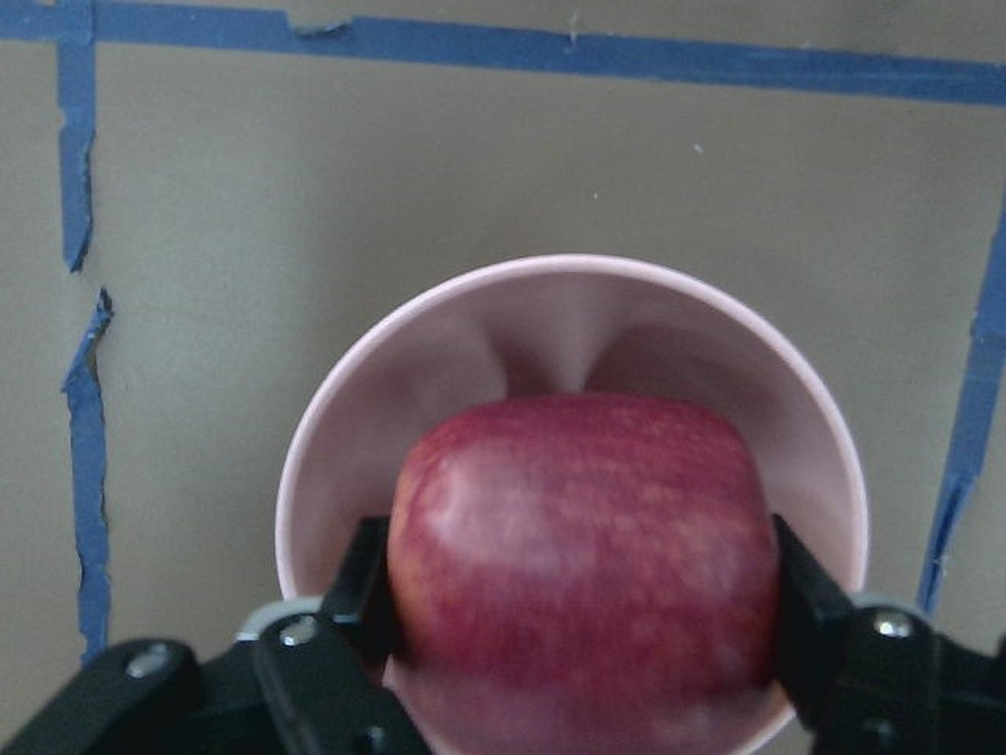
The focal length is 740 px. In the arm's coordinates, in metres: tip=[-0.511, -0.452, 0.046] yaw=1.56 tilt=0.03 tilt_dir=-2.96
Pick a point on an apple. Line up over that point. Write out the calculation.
Apple: pixel (585, 554)
Going straight down, the gripper lands at: (568, 553)
Error right in the image ≈ 0.001 m
Error up in the image ≈ 0.016 m
Image right, in the arm's axes = (cos(yaw), sin(yaw)) = (cos(1.56), sin(1.56)) = (0.011, 1.000)
Image up, in the arm's axes = (-sin(yaw), cos(yaw)) = (-1.000, 0.011)
Move = error right × image right + error up × image up = 0.001 × (0.011, 1.000) + 0.016 × (-1.000, 0.011) = (-0.016, 0.001) m
Goal = tip + move = (-0.511, -0.452) + (-0.016, 0.001) = (-0.527, -0.451) m
Length of the move = √((-0.016)² + 0.001²) = 0.016 m
Lined up to begin with (within 0.02 m)? 0.016 < 0.02, so yes
